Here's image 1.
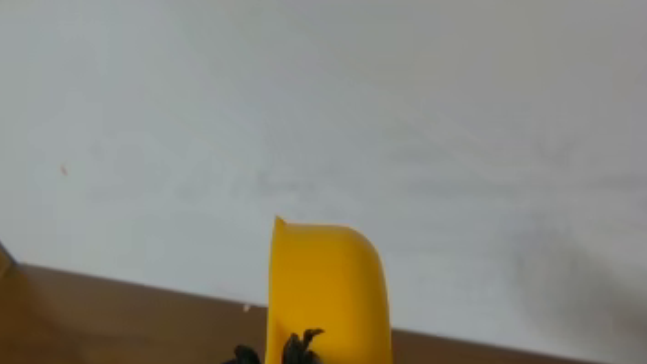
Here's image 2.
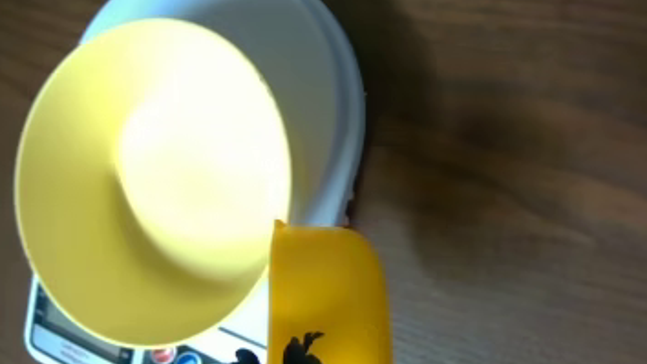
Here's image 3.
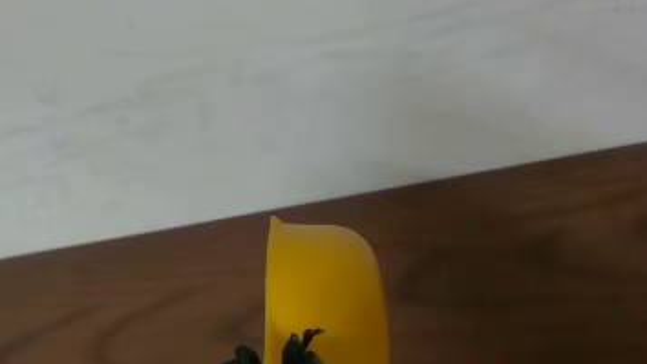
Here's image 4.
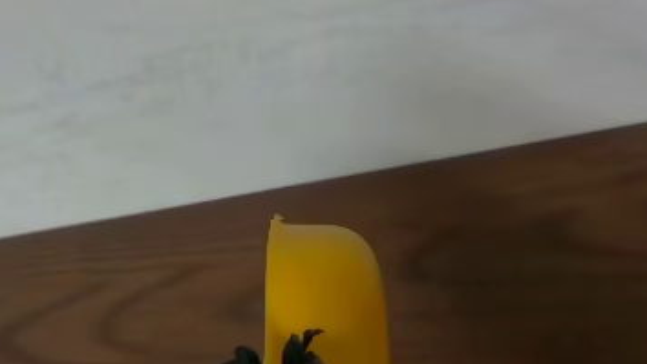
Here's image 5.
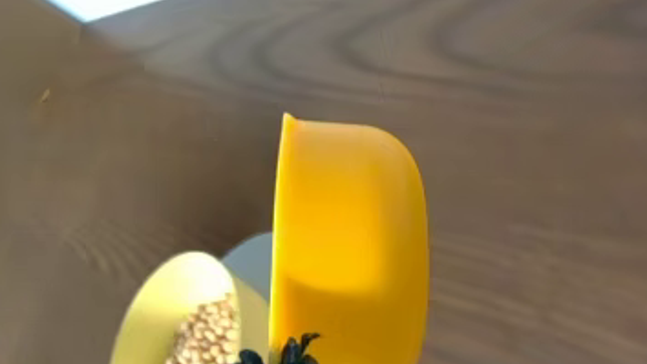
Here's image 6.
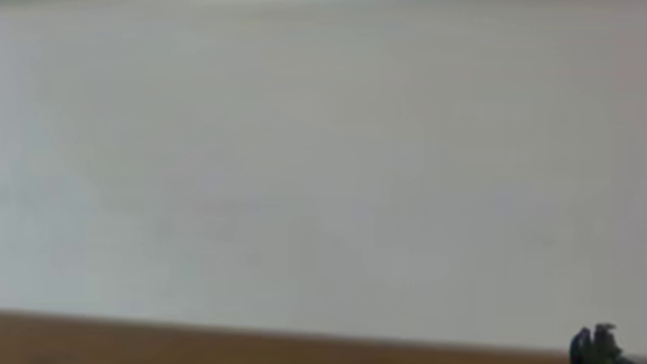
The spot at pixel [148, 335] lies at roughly sixty-three centimetres from the camera.
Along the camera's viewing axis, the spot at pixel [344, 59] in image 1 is thirty-four centimetres out.
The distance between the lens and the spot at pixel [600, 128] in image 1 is twenty-nine centimetres.
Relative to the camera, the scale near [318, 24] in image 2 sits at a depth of twenty-four centimetres.
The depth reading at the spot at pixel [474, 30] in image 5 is thirty-nine centimetres.
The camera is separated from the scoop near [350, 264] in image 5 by eleven centimetres.
